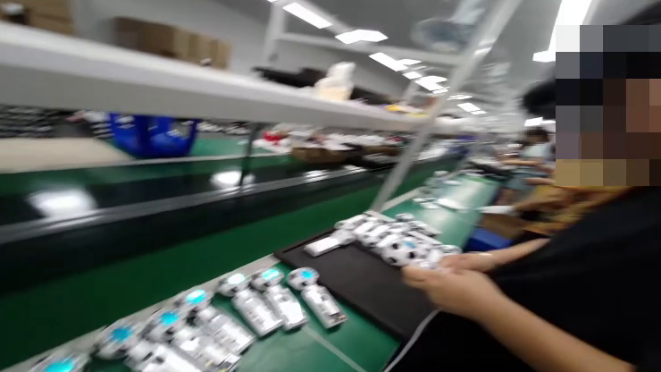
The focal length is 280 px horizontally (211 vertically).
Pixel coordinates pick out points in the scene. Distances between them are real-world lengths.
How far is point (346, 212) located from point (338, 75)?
0.968 meters

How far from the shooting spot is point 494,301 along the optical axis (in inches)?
14.48

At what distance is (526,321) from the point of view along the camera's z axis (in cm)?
32.8

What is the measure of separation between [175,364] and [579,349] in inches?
18.93

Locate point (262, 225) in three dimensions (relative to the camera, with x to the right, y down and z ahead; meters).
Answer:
(-0.274, 0.211, 1.071)

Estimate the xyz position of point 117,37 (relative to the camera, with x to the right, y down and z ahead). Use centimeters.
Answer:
(-197.4, -179.6, 252.9)

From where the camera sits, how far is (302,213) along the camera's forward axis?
52.76 inches

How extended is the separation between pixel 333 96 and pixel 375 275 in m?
0.659

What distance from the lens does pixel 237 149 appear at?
1.462 m

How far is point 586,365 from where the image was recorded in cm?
26.7

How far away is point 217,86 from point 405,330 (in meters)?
0.692

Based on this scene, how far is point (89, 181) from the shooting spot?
0.993 meters

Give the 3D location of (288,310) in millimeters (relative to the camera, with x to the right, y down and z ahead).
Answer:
(-83, 330, 512)

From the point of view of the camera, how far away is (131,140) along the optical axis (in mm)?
1077

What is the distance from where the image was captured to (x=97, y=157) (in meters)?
0.956

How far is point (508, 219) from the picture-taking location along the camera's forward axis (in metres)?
2.151
